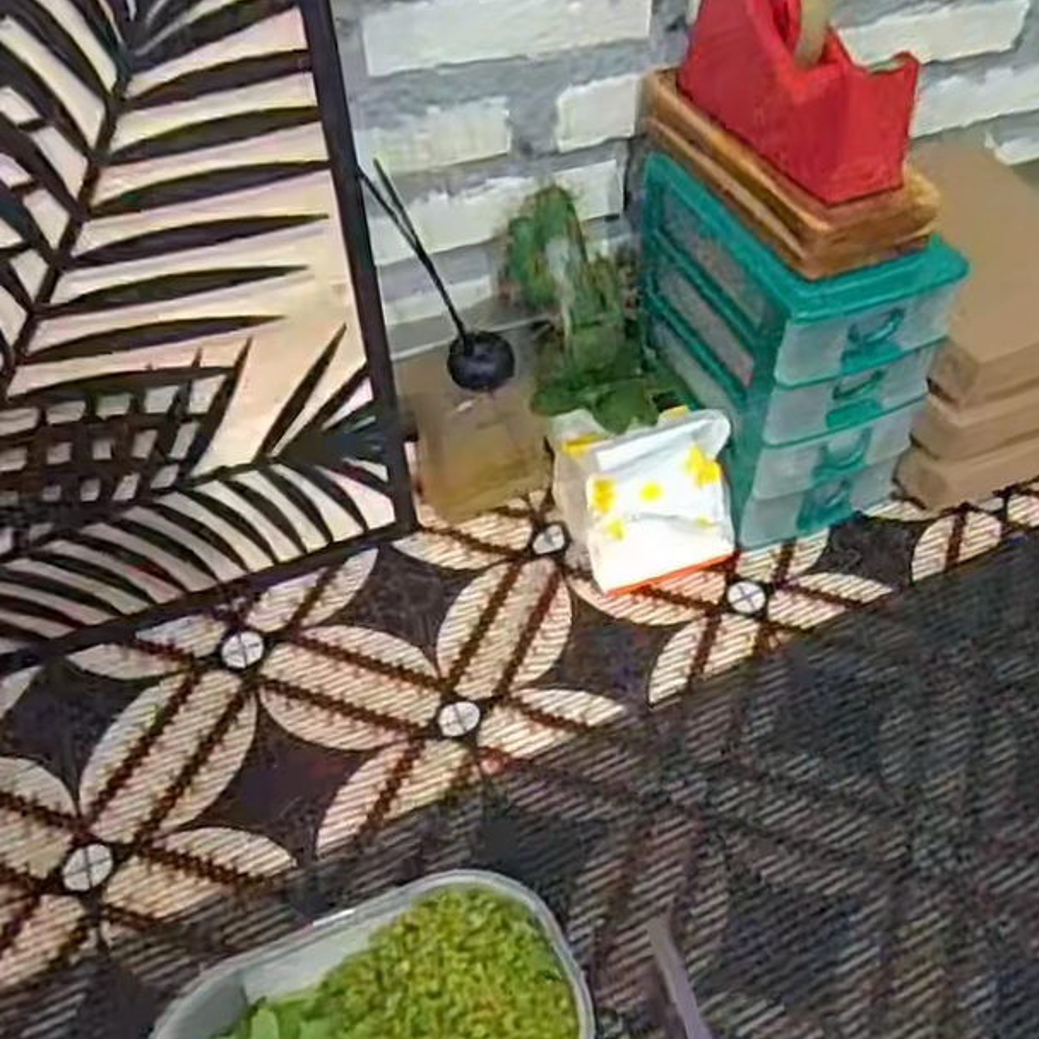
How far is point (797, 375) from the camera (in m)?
0.747
